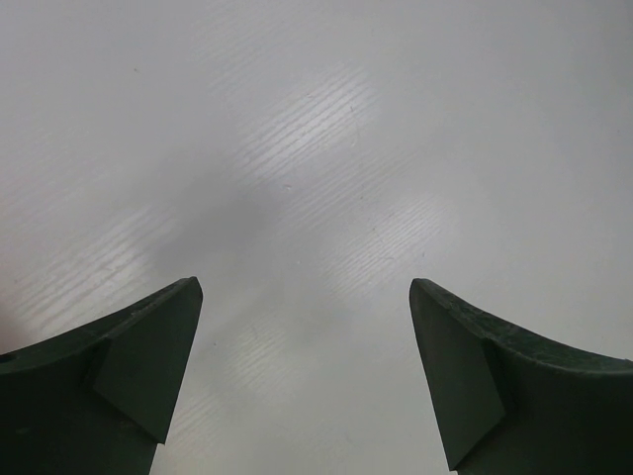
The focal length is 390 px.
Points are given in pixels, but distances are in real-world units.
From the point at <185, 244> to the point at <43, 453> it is 19cm.
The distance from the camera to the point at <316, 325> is 28cm.
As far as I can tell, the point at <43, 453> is 7cm from the camera.
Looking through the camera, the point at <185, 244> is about 25cm away.
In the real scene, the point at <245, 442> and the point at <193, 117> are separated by 23cm, point to point.
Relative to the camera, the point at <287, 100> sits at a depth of 27cm.
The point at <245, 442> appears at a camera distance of 27cm.
